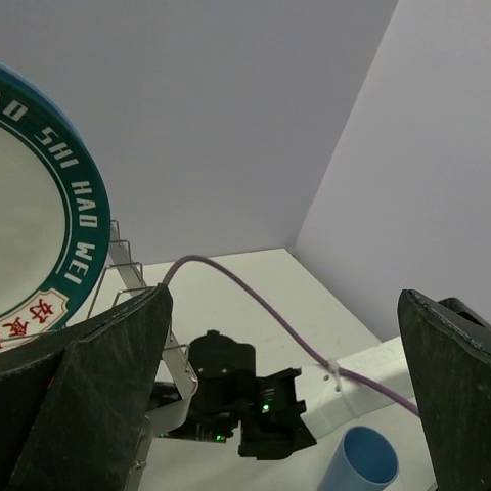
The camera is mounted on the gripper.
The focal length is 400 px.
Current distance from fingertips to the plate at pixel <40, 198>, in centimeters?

21.6 cm

